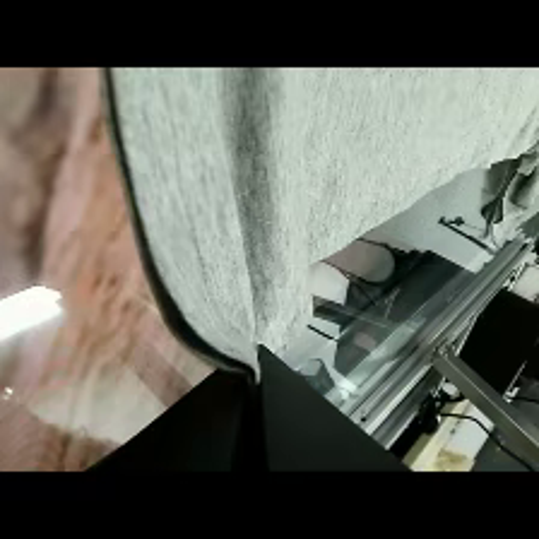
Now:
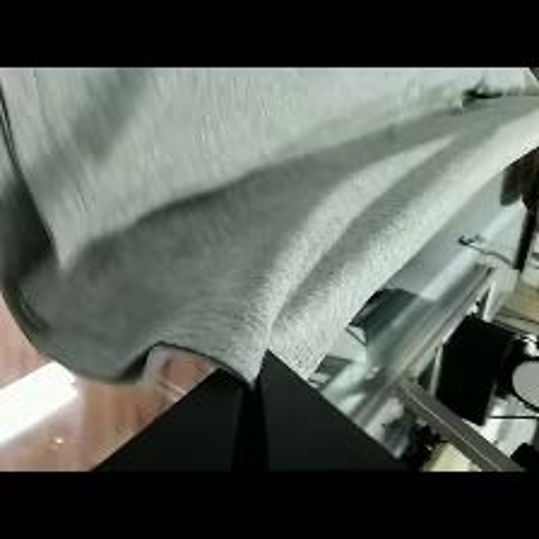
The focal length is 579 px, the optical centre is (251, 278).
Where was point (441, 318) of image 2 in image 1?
[477, 288]
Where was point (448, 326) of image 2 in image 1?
[484, 297]
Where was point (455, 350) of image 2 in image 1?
[485, 324]
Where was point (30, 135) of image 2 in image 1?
out of view
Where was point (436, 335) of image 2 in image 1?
[472, 305]
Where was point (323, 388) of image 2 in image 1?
[379, 343]
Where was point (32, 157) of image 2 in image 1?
out of view
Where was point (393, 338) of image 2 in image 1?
[441, 300]
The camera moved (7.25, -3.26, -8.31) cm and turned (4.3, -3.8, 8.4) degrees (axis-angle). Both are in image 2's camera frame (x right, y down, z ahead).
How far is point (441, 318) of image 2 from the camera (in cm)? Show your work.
Same point in image 1: (477, 288)
Lens distortion: small
With the camera's turn undone = (477, 288) rotated by (-4.3, 3.8, -8.4) degrees = (525, 295)
Shift in x = 525 − 441 = 84 px
Pixels from centre = 525 − 251 = 274 px
Depth = (focal length × move right − pixels from centre × move ahead) ÷ shift = (579 × 7.25 − 274 × (-8.31)) ÷ 84 = (4197.75 − (-2276.94)) ÷ 84 = 6474.69 ÷ 84 = 77.1 cm
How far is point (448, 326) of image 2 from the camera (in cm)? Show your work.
Same point in image 1: (484, 297)
Lens distortion: small
With the camera's turn undone = (484, 297) rotated by (-4.3, 3.8, -8.4) degrees = (534, 303)
Shift in x = 534 − 448 = 86 px
Pixels from centre = 534 − 251 = 283 px
Depth = (focal length × move right − pixels from centre × move ahead) ÷ shift = (579 × 7.25 − 283 × (-8.31)) ÷ 86 = (4197.75 − (-2351.73)) ÷ 86 = 6549.48 ÷ 86 = 76.2 cm
